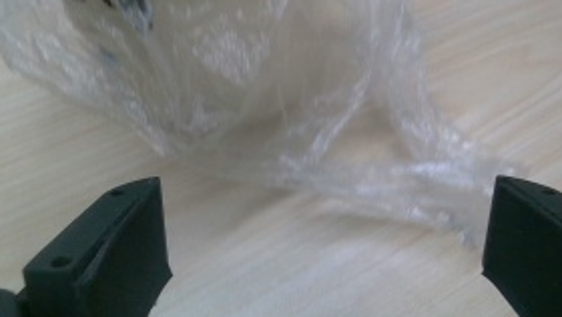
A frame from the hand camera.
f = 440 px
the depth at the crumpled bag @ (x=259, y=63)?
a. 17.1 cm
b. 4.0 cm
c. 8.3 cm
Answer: a
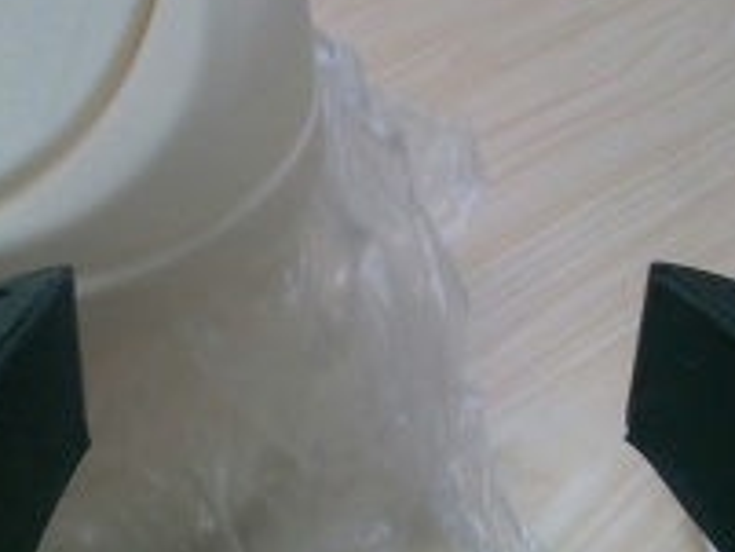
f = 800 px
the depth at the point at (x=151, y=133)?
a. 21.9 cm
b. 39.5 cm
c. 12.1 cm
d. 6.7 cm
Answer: c
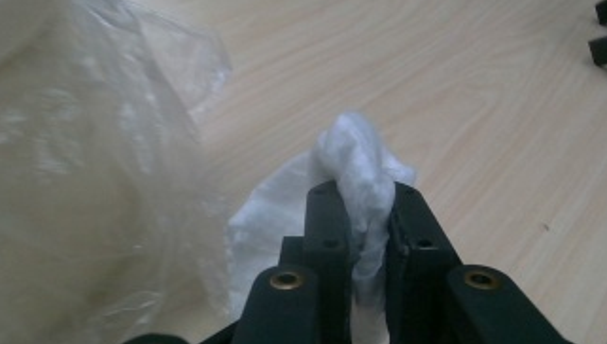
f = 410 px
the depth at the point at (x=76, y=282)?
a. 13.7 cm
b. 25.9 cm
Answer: a
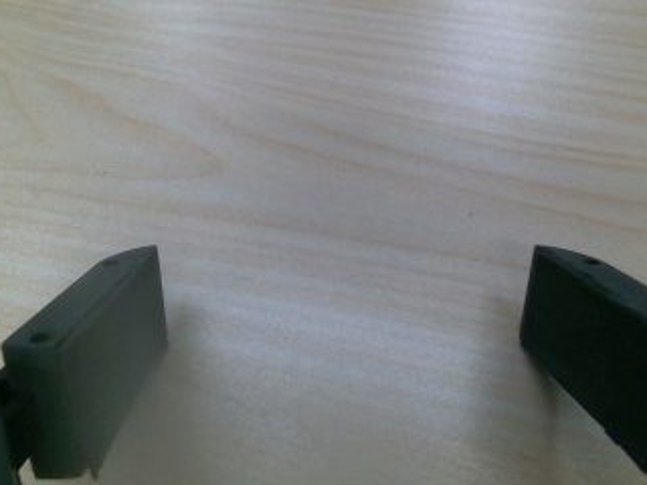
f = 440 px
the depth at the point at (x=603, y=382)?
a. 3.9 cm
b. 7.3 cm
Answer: b
